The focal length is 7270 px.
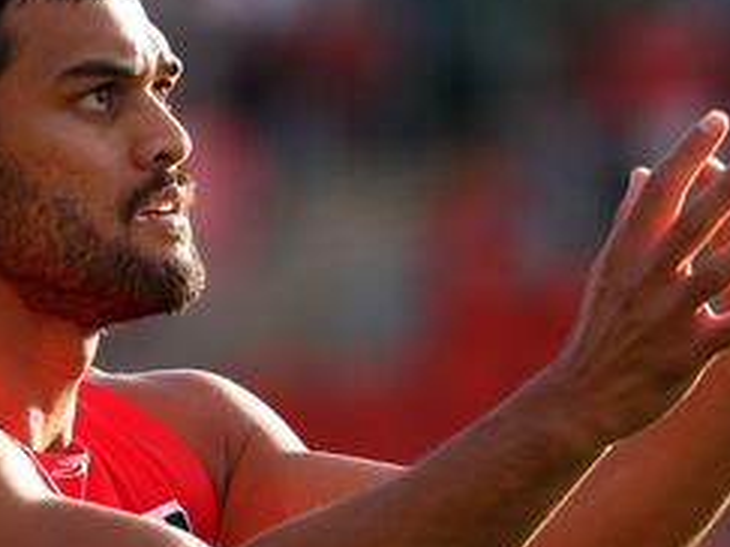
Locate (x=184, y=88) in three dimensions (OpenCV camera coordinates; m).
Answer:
(-0.74, -0.76, 29.94)

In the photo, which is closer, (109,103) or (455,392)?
(109,103)

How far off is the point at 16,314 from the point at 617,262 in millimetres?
1230

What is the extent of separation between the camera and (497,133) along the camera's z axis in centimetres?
3227

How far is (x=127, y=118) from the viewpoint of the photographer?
804 cm

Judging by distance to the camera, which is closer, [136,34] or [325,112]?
[136,34]

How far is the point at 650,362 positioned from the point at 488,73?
2621 cm

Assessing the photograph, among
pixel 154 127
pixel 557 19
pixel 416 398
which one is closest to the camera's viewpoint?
pixel 154 127

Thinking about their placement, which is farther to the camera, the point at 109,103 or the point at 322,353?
the point at 322,353

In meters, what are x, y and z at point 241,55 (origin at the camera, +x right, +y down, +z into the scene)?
(-0.52, -0.93, 30.88)

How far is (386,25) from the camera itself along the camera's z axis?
32744 millimetres

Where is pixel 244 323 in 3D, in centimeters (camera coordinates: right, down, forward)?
(-50, 20, 3004)

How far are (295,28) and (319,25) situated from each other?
0.17 metres

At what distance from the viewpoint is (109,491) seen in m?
8.57

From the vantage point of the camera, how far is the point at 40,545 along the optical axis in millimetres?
7430

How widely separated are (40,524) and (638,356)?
711mm

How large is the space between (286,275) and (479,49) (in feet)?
10.8

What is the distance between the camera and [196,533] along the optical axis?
8.94 metres

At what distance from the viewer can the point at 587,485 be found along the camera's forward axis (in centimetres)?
878

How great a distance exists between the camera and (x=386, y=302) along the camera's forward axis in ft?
100

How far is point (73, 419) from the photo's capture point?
869 cm

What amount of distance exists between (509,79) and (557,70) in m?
0.24

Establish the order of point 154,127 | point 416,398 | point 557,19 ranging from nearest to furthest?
point 154,127
point 416,398
point 557,19
